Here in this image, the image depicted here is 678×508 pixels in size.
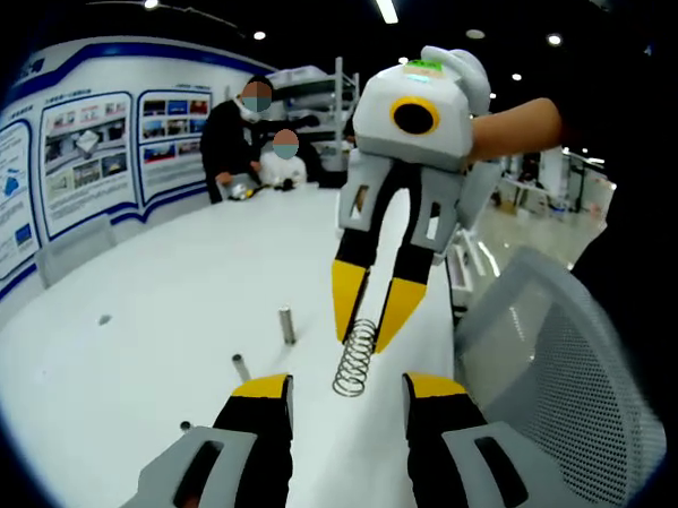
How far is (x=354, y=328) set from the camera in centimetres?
14.1

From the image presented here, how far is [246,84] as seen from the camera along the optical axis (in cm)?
239.3

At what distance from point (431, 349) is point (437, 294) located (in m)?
0.14

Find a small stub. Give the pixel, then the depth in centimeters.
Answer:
(183, 424), 12.6 centimeters

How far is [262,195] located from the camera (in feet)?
4.48

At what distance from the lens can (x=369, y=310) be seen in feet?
1.21

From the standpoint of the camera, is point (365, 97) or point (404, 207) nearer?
point (365, 97)

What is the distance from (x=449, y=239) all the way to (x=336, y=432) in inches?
7.94

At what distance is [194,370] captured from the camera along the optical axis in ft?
0.79

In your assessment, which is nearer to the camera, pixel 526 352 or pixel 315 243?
pixel 526 352

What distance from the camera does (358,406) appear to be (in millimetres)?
214

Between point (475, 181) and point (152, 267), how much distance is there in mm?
1467

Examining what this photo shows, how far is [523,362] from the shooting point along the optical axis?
0.581 ft

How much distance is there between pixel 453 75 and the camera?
0.10 m

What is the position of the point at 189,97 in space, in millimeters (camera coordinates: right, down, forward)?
(-1546, -1630, 1729)

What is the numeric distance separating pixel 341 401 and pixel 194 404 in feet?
0.56

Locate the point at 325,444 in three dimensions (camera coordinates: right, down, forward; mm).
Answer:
(-14, 178, 173)

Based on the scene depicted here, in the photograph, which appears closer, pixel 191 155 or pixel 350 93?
pixel 191 155
